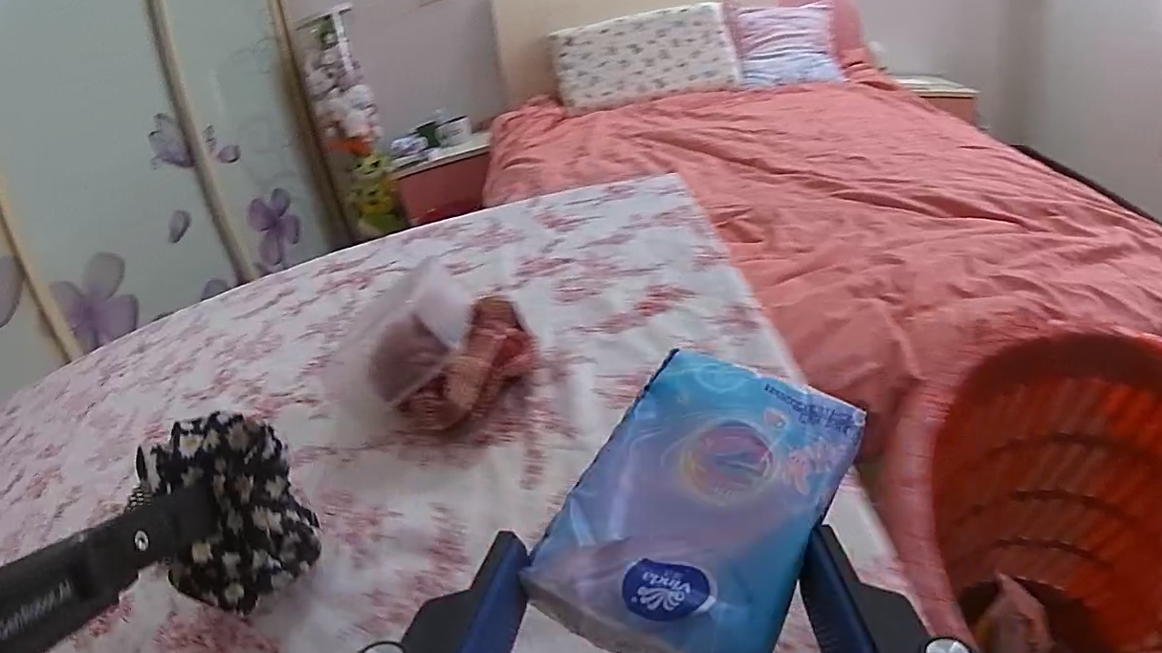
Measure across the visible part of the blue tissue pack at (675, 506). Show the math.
True size: about 4.9 cm
Edge pixels: (586, 469), (802, 560)
Size in the image = sqrt((802 - 586)^2 + (560 - 469)^2) = 234 px
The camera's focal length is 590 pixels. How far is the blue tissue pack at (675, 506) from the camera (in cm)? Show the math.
Distance from the camera = focal length * true size / size in the image = 590 * 4.9 / 234 = 12.4 cm
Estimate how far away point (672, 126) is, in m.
1.64
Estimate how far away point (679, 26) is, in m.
1.88
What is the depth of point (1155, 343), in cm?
25.3
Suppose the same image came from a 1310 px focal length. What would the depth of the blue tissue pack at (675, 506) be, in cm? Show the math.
Distance from the camera = focal length * true size / size in the image = 1310 * 4.9 / 234 = 27.4 cm
